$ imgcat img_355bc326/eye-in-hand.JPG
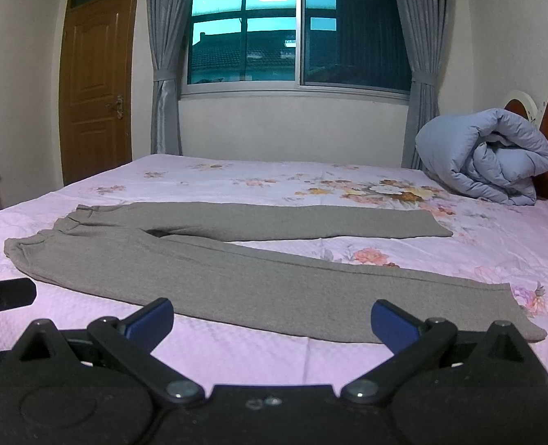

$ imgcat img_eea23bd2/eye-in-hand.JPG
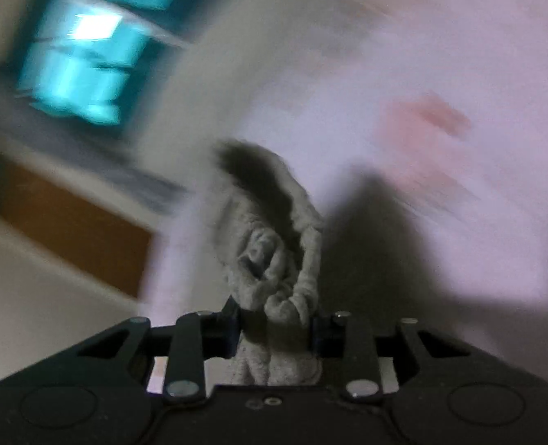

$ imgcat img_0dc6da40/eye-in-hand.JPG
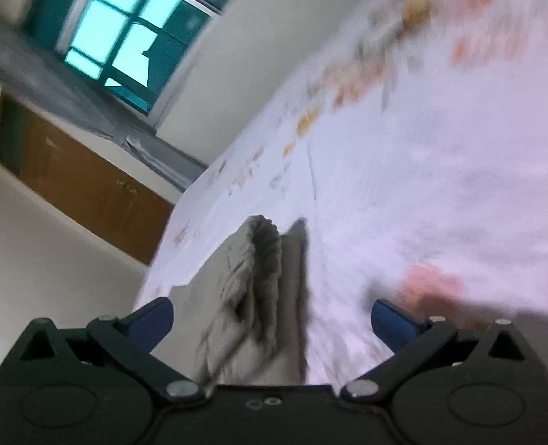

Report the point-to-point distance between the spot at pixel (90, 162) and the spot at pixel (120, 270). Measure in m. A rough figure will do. Roughly 1.0 meters in a straight line.
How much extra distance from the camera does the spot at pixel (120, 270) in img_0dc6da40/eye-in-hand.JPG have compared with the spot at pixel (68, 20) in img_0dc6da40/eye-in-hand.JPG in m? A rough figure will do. 1.1 meters farther.
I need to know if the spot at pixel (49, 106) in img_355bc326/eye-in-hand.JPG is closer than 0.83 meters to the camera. No.
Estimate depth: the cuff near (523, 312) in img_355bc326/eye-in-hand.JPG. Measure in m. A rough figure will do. Somewhere near 0.3 meters.
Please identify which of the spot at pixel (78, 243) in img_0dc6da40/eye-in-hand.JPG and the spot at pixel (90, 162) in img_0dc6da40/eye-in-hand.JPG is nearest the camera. The spot at pixel (90, 162) in img_0dc6da40/eye-in-hand.JPG.
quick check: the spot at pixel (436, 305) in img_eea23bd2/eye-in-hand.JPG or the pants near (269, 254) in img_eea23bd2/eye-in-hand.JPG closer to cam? The pants near (269, 254) in img_eea23bd2/eye-in-hand.JPG is nearer the lens.
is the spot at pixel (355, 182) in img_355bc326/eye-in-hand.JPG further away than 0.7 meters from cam Yes.
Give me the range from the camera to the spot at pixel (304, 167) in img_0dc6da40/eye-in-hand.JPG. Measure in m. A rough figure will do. Somewhere near 0.4 meters.
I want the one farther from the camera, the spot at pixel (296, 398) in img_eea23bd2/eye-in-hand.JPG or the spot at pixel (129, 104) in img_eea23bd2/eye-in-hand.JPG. That's the spot at pixel (129, 104) in img_eea23bd2/eye-in-hand.JPG.
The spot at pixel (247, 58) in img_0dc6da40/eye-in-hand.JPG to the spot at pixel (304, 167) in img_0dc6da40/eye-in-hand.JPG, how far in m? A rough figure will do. That's roughly 1.3 meters.
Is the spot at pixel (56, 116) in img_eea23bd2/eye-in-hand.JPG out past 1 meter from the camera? Yes.
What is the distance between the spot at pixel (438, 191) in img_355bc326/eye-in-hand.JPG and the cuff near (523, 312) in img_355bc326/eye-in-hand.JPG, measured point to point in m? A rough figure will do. Roughly 0.8 meters.
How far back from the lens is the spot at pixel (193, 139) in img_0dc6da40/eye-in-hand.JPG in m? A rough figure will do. Maybe 1.8 meters.
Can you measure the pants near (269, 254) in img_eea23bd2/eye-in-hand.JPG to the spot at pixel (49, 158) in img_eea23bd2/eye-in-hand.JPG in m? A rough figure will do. Best guess: 2.1 meters.
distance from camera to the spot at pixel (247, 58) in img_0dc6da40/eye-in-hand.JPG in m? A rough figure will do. That's 1.5 meters.
